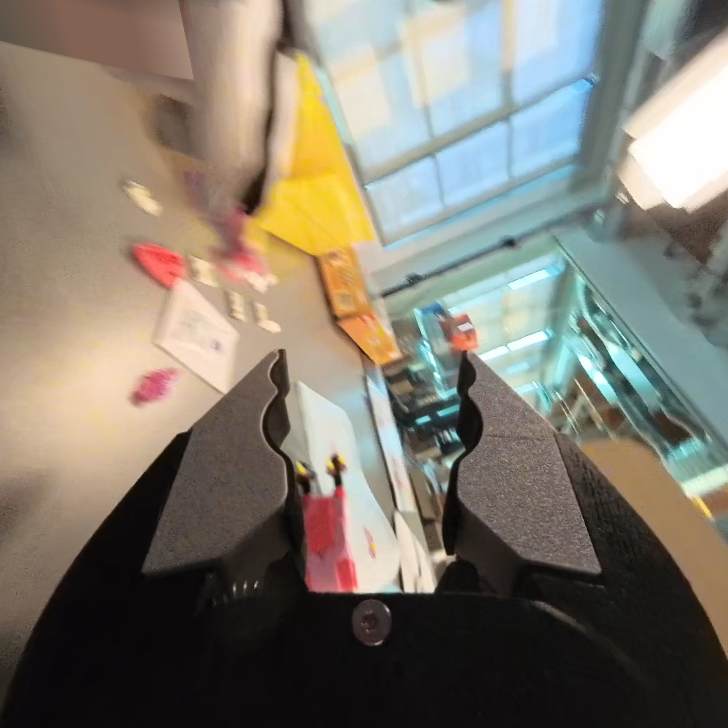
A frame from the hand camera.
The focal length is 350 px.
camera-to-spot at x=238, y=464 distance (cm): 8.1
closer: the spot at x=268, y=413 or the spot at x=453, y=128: spot at x=268, y=413
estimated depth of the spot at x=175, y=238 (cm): 22.8
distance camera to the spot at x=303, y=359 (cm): 36.2
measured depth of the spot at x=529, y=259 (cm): 378.2
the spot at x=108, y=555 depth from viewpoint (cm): 6.2
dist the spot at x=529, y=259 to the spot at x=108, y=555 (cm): 431.1
